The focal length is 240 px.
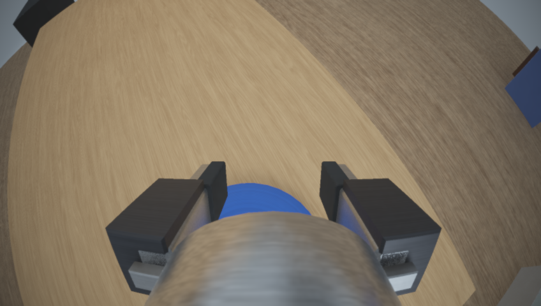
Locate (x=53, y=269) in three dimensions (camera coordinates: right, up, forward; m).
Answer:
(-0.533, -0.286, 0.364)

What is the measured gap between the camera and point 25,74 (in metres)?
0.669

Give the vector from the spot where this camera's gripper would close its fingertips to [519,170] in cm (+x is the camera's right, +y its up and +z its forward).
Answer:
(199.9, -12.4, 102.0)

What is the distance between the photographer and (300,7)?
184.2 centimetres

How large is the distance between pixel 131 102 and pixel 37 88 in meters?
0.602

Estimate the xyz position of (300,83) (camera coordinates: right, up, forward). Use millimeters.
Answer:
(69, 159, 531)

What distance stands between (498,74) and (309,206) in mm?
2692

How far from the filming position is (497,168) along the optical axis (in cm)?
119.4

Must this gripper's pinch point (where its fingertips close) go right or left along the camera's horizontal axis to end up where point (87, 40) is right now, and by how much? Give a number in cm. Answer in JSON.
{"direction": "left", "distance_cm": 73.0}

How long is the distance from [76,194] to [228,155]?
1.306 feet

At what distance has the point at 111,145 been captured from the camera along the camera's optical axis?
1.600 feet

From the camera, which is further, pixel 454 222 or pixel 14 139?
pixel 454 222

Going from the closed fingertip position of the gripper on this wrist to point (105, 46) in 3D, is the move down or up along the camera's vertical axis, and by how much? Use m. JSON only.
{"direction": "up", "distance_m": 0.392}

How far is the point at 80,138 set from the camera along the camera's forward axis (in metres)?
0.502

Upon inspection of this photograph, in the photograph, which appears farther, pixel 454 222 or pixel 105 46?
pixel 454 222

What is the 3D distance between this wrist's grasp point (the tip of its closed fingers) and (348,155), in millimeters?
343

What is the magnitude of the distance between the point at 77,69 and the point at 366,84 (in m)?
1.591

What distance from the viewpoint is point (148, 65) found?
58.4cm

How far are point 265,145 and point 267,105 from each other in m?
0.096

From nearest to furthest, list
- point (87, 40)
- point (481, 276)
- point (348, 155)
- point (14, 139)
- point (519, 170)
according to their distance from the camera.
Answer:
point (348, 155) → point (14, 139) → point (87, 40) → point (481, 276) → point (519, 170)

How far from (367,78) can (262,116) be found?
4.210 feet

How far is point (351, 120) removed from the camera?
489mm

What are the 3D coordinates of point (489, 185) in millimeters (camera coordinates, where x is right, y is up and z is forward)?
(1506, -222, 1154)

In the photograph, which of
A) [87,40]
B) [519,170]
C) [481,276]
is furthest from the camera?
[519,170]

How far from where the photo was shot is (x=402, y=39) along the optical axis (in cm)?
167.6

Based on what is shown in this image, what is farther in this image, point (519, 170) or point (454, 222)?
point (519, 170)

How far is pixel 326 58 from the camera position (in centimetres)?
157.4
